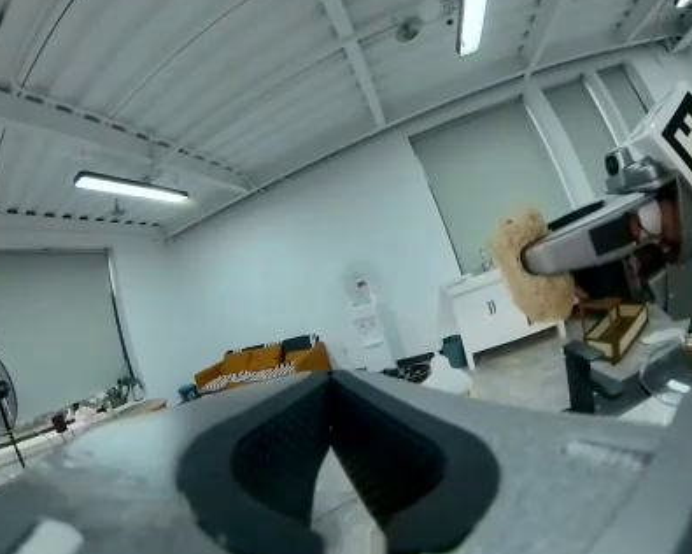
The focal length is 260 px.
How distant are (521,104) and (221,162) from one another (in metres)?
3.520

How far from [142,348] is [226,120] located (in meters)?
3.245

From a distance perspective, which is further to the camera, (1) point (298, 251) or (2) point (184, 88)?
(1) point (298, 251)

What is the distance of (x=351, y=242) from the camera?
2.996m

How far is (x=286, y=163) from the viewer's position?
290.1 cm

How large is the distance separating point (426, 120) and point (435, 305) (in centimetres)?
207.9

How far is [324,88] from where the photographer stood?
1934 millimetres

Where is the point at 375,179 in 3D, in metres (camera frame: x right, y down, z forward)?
(0.352, -1.090, 2.841)

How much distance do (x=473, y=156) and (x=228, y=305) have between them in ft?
12.069

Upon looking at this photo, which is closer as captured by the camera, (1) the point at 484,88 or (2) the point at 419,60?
(2) the point at 419,60

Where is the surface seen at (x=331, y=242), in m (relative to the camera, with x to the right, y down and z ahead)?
(-0.161, -0.396, 3.053)

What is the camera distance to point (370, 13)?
1.250m

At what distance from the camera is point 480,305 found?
2.255m

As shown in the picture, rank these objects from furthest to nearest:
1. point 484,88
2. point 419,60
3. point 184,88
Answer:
point 484,88
point 419,60
point 184,88

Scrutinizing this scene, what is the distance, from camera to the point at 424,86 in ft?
7.528

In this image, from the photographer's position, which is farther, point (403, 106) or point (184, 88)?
point (403, 106)

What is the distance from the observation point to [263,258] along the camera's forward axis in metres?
3.322

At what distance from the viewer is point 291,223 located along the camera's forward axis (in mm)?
3158

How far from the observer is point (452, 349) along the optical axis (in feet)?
8.155

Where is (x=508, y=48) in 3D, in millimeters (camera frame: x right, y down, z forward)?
(1755, -2242, 1888)

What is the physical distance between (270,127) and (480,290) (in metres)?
2.488

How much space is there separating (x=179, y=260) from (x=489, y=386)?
170.72 inches

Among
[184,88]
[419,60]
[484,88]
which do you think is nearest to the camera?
[184,88]
